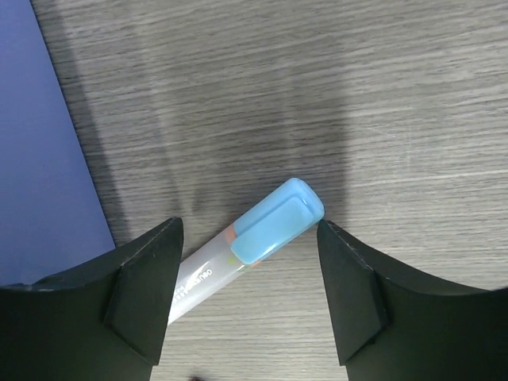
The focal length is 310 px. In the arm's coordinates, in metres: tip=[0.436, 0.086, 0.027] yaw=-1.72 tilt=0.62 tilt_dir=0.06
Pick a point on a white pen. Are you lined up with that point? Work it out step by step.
White pen: pixel (291, 208)
Going straight down, the gripper lands at: (249, 227)
Error right in the image ≈ 0.020 m
Error up in the image ≈ 0.013 m
Image right, in the arm's axes = (cos(yaw), sin(yaw)) = (cos(-1.72), sin(-1.72)) = (-0.149, -0.989)
Image up, in the arm's axes = (-sin(yaw), cos(yaw)) = (0.989, -0.149)
Move = error right × image right + error up × image up = 0.020 × (-0.149, -0.989) + 0.013 × (0.989, -0.149) = (0.010, -0.022) m
Goal = tip + move = (0.436, 0.086) + (0.010, -0.022) = (0.446, 0.064) m
Length of the move = √(0.010² + (-0.022)²) = 0.024 m
Lined up (within 0.02 m)? 0.024 ≥ 0.02, so no
